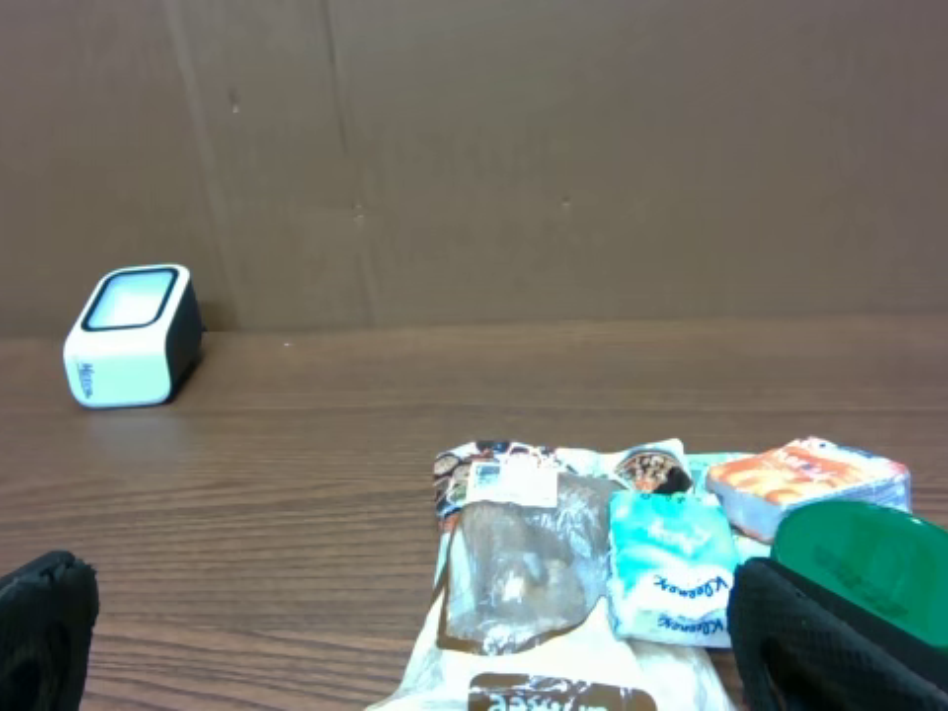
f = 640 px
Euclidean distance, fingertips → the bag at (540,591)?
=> 0.210 metres
